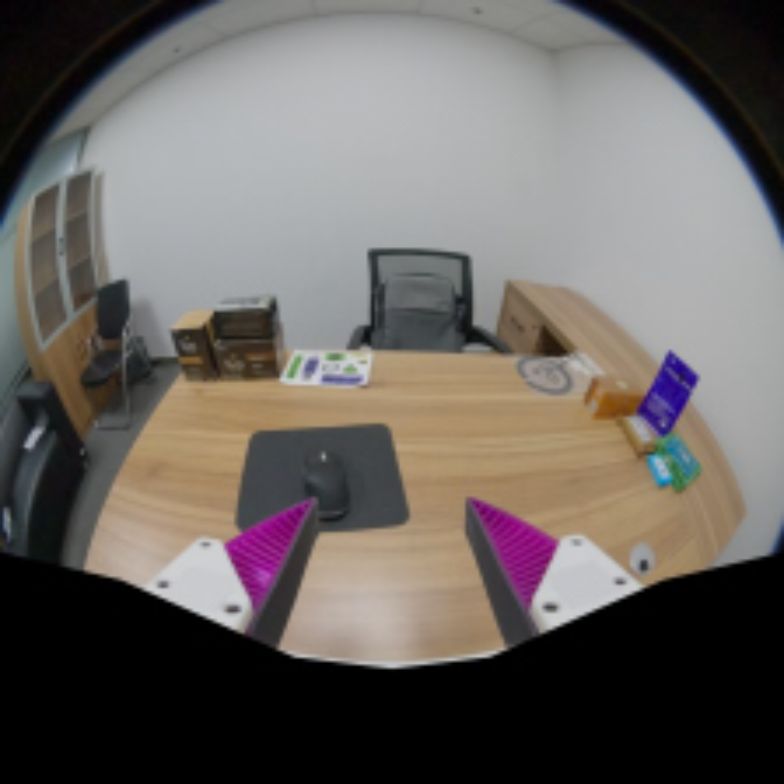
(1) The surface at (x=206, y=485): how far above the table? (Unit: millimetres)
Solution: 0
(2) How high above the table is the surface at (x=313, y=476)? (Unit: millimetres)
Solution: 36
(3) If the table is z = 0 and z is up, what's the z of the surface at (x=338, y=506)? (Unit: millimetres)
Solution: 18
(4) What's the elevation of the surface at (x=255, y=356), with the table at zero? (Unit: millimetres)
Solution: 60
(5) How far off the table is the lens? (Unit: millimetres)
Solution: 398
